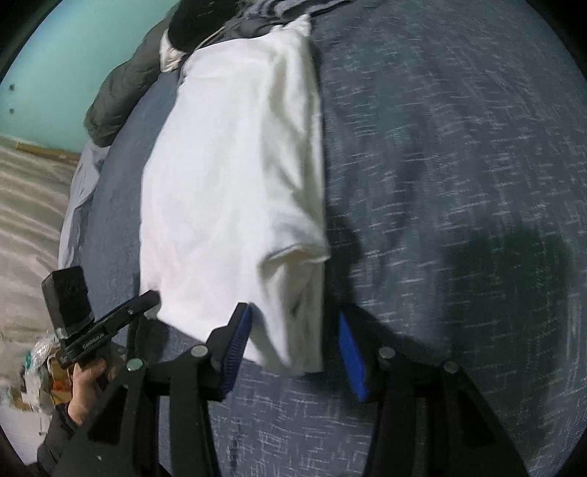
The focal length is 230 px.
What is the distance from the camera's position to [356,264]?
120 mm

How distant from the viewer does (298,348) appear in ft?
0.364

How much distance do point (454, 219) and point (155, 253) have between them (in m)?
0.253

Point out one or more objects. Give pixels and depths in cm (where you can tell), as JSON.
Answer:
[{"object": "teal wall", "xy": [80, 55]}, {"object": "shirt", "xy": [228, 176], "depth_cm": 15.7}]

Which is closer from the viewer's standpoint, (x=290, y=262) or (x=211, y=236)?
(x=290, y=262)

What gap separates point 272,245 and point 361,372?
0.071 m

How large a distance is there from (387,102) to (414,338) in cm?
14.4

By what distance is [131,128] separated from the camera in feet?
1.825

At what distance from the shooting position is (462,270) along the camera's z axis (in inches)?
3.43

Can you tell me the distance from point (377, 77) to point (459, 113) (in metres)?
0.068

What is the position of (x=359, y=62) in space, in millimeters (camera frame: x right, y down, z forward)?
(54, -153, 130)

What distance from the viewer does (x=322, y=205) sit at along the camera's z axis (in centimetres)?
13.2

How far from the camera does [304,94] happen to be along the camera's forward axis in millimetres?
142

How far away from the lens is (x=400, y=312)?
0.102 metres

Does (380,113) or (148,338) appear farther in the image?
(148,338)

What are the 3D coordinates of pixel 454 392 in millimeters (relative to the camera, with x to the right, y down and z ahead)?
(55, 48, 51)

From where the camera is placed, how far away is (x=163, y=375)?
66 millimetres

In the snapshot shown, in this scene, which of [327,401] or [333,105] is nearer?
[327,401]
